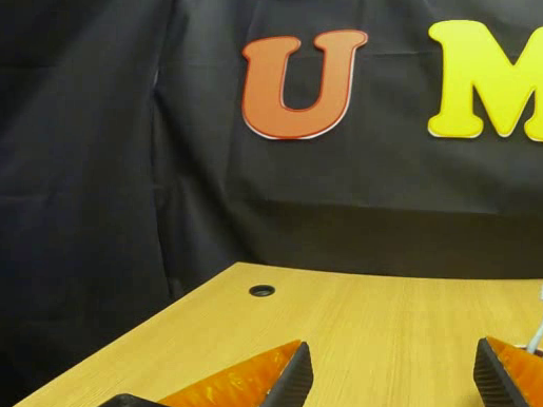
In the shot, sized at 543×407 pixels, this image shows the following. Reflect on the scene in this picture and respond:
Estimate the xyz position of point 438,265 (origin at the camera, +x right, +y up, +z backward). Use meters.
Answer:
(0.343, -0.151, -0.633)

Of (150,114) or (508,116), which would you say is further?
(150,114)

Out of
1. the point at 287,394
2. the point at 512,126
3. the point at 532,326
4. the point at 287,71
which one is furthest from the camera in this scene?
the point at 287,71

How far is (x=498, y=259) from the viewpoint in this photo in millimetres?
573

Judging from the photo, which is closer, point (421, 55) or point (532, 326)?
point (532, 326)

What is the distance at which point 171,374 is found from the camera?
0.379 m

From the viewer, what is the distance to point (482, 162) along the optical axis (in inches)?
22.26

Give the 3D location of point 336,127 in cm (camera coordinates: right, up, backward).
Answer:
(13.4, 18.8, -70.3)

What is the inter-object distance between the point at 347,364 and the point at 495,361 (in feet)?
1.077

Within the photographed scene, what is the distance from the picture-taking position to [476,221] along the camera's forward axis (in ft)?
1.921

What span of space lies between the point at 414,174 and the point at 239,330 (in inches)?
18.63

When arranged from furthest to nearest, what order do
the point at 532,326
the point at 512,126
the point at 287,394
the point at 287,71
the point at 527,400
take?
the point at 287,71, the point at 512,126, the point at 532,326, the point at 287,394, the point at 527,400

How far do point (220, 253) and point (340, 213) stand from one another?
34.7 cm

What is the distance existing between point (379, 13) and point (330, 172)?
0.443m

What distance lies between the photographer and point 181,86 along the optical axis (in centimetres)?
81.7

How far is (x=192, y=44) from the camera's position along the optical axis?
80.4 centimetres

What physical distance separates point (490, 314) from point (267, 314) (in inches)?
14.96

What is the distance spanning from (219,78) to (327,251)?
0.549 m

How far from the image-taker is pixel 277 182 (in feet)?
2.528

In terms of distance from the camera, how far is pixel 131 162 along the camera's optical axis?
0.802 meters

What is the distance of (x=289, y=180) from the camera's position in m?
0.758

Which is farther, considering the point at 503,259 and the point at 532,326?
the point at 503,259

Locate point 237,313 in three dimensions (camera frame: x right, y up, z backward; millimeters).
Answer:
(-70, -210, -559)
